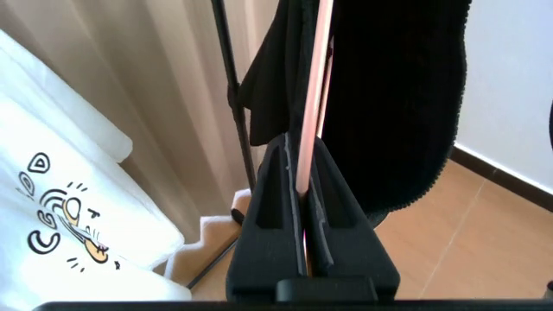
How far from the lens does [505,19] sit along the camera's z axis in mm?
952

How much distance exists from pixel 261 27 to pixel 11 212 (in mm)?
702

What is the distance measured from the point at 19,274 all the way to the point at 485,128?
1.50m

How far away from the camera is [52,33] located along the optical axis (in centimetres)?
44.6

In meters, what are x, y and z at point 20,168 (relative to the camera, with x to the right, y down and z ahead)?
(-0.352, 0.020, 0.378)

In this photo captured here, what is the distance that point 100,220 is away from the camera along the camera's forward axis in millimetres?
569

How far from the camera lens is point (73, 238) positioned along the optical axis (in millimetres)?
394

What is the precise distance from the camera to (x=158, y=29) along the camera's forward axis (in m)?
0.58

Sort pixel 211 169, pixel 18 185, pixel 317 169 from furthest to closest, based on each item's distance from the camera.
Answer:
pixel 211 169 → pixel 18 185 → pixel 317 169

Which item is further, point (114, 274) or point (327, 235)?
point (114, 274)

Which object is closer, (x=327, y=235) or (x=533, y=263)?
(x=327, y=235)

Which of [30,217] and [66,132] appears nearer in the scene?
[30,217]

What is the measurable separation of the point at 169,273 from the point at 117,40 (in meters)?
0.93

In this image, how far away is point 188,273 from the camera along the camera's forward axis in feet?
3.72

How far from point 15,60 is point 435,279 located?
1343 mm

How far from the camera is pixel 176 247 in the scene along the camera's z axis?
86.4cm

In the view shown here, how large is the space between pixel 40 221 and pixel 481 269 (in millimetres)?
1369

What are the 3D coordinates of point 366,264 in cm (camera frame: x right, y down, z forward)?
(2.4, 2.9, 7.4)

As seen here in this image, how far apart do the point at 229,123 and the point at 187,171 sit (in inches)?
8.67

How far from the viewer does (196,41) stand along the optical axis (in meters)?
0.72

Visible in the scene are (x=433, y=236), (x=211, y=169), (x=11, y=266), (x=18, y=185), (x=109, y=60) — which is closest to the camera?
(x=11, y=266)

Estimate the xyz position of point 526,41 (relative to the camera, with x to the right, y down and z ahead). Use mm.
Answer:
(836, -381, 944)

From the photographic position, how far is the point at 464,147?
132.0 centimetres
